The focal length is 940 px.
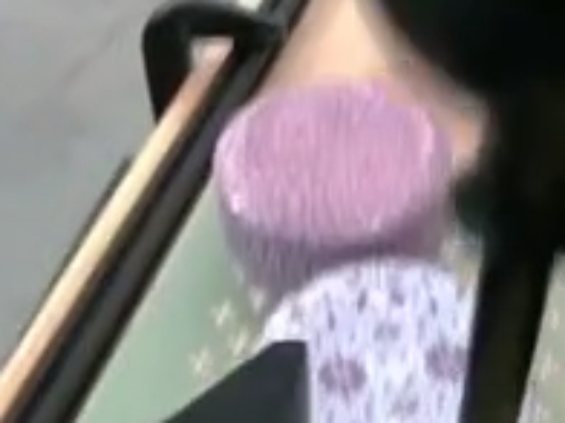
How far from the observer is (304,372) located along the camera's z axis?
0.10 meters

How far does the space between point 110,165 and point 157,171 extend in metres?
1.21

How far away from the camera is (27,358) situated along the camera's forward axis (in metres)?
0.39

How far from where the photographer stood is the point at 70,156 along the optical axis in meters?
1.66

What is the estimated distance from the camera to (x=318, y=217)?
8.86 inches

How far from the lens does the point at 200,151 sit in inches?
18.55

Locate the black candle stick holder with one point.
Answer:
(503, 309)

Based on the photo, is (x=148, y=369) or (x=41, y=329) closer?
(x=148, y=369)

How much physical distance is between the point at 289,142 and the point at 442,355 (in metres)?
0.08

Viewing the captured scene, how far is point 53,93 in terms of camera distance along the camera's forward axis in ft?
5.82

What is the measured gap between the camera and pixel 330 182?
0.761 ft

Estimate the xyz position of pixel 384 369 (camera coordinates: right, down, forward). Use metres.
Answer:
(0.021, 0.032, 0.188)

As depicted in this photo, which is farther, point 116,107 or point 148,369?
point 116,107

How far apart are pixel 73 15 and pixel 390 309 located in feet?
5.99

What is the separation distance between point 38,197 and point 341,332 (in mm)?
1475

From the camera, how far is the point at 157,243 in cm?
43.2

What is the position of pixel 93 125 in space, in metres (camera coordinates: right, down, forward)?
(-0.332, -0.153, 1.707)

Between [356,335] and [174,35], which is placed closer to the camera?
[356,335]
